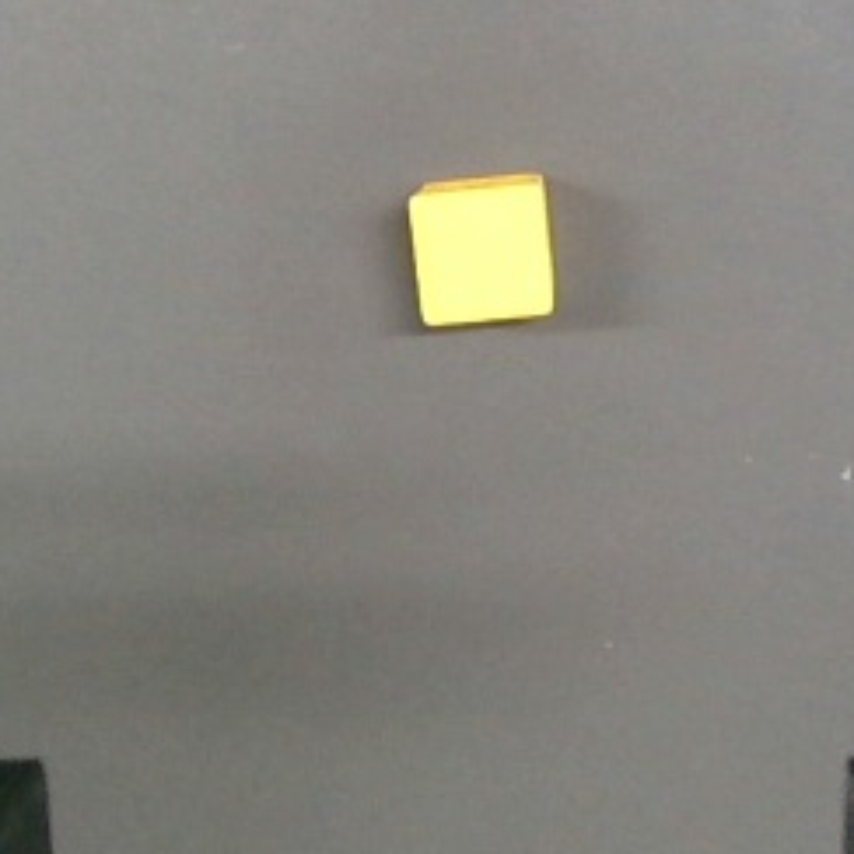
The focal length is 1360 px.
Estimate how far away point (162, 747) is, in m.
0.608
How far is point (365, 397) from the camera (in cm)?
57.7
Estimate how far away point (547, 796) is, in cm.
60.6
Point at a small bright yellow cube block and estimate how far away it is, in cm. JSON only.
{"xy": [474, 225], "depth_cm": 51.1}
